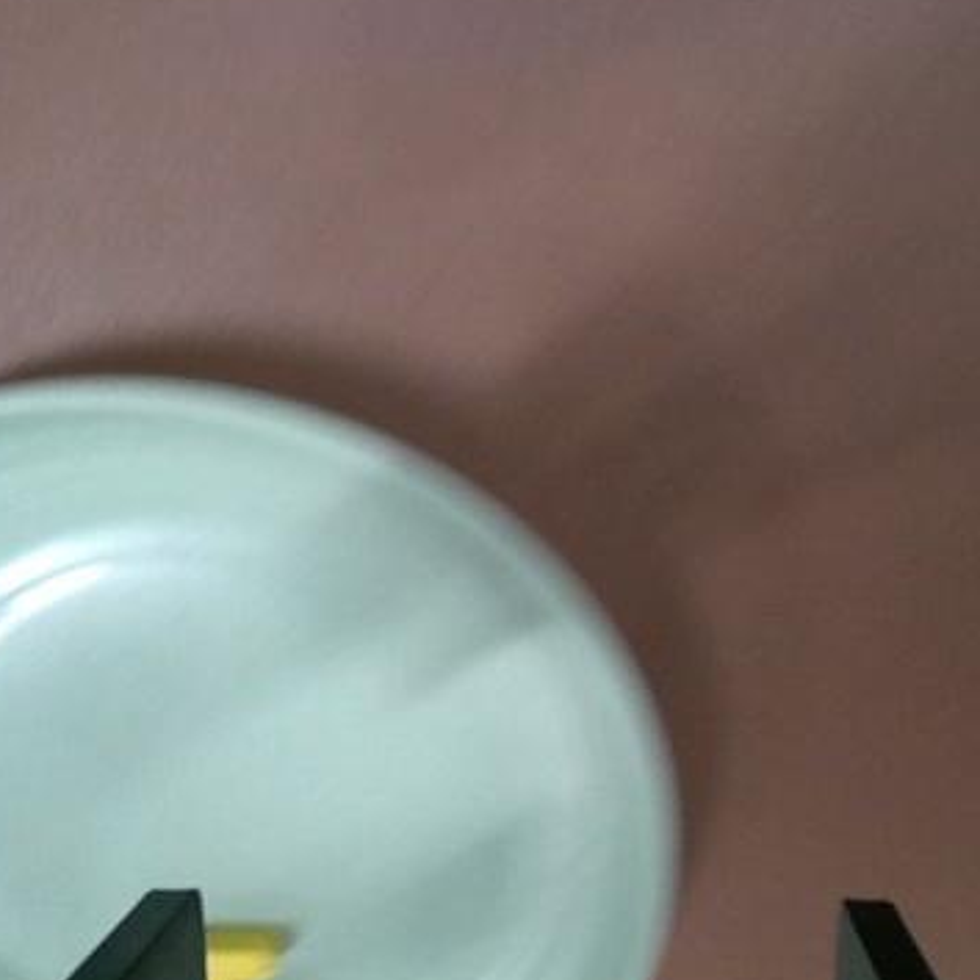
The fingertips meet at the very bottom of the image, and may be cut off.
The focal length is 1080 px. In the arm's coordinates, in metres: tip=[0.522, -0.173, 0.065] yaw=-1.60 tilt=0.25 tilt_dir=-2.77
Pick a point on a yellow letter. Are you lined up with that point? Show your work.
Yellow letter: pixel (245, 975)
Going straight down, the gripper lands at: (512, 737)
Offset right in the image: about -0.062 m
Offset up in the image: about -0.052 m
Image right, in the arm's axes = (cos(yaw), sin(yaw)) = (cos(-1.60), sin(-1.60)) = (-0.029, -1.000)
Image up, in the arm's axes = (-sin(yaw), cos(yaw)) = (1.000, -0.029)
Move = offset right * image right + offset up * image up = -0.062 * (-0.029, -1.000) + (-0.052) * (1.000, -0.029) = (-0.050, 0.064) m
Target = tip + move = (0.522, -0.173) + (-0.050, 0.064) = (0.472, -0.109) m
Distance to move = sqrt((-0.050)^2 + 0.064^2) = 0.081 m
Lined up (within 0.02 m)? 0.081 >= 0.02, so no
